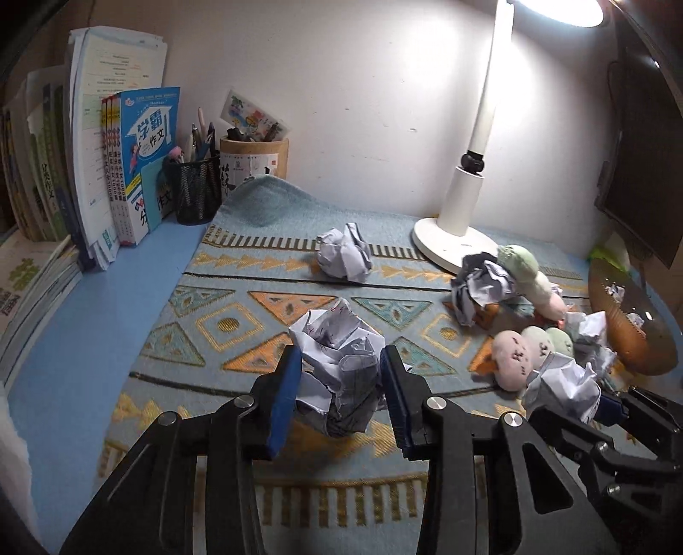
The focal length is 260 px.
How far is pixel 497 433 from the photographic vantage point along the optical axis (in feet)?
0.200

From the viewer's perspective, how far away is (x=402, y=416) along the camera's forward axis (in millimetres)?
73

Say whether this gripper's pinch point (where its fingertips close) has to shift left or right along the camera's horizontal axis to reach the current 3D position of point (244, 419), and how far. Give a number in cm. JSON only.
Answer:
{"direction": "left", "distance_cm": 2.8}

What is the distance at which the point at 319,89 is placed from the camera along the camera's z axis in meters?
0.295

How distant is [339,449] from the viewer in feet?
0.452

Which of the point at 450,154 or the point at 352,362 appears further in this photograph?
the point at 450,154

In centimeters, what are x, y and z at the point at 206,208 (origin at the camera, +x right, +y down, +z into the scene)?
(-18.9, -11.0, 33.2)

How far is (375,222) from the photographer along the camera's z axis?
0.389m

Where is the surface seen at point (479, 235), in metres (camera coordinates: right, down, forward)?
(0.228, -0.082, 0.378)

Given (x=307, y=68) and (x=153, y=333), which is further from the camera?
(x=307, y=68)

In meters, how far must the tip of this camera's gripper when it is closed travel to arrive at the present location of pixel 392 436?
0.074

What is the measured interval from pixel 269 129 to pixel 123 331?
274 millimetres

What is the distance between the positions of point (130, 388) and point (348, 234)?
23.6cm

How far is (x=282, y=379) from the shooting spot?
0.087m

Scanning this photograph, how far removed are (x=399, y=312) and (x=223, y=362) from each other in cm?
16.0

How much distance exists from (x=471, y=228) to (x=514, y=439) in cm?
41.1

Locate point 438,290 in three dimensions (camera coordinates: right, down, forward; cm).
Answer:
(11.1, 0.6, 27.7)

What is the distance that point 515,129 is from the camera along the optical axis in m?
0.317

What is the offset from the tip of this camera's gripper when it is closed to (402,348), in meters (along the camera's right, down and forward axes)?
(0.053, 0.017, 0.078)

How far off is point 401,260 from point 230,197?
0.225 meters

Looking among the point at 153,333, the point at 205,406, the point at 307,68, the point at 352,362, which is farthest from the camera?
the point at 307,68

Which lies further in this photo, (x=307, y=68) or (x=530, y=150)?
(x=530, y=150)

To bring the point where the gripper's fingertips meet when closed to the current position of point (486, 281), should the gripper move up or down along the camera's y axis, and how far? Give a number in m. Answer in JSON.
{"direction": "up", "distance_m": 0.038}

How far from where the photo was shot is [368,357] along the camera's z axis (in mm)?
116

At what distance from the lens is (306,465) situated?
12.7cm

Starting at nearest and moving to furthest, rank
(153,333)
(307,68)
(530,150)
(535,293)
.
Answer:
(153,333) → (535,293) → (307,68) → (530,150)

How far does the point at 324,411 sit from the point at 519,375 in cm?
16.6
